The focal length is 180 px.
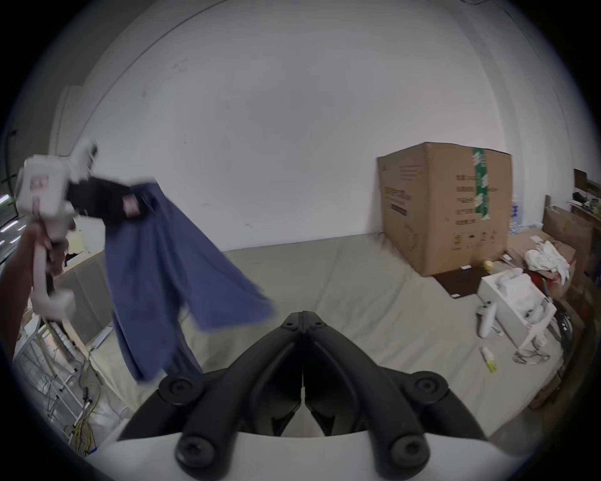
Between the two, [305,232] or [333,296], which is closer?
[333,296]

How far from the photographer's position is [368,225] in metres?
1.143

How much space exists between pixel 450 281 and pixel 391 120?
39.40 inches

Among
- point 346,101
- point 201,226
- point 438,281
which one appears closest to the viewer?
point 438,281

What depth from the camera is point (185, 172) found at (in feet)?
3.792

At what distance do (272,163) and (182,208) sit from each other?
2.813ft

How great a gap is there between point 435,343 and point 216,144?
153.5 cm

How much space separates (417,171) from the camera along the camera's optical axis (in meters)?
0.529

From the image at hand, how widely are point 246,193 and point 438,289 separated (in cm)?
120.0

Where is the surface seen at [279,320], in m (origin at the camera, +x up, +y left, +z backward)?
(-0.251, 0.067, -0.523)

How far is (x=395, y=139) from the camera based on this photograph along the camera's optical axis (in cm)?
92.2

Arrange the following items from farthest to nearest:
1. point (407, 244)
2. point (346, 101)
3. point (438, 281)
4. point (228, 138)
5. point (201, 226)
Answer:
point (201, 226), point (228, 138), point (346, 101), point (407, 244), point (438, 281)

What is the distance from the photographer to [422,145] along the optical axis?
1.469ft

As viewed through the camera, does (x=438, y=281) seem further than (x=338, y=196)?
No

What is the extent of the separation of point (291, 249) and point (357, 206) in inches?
20.04

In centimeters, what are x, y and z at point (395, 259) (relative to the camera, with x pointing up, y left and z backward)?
(-8.8, -44.1, -75.0)

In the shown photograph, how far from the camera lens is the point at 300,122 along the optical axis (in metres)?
0.966

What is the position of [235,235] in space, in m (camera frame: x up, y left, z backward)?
(0.042, 0.486, -1.282)

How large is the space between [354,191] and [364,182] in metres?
0.089

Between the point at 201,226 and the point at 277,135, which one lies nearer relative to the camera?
the point at 277,135

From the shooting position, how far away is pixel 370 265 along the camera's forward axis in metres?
0.747

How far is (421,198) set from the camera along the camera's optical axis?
0.545m

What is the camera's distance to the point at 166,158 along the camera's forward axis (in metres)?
1.128
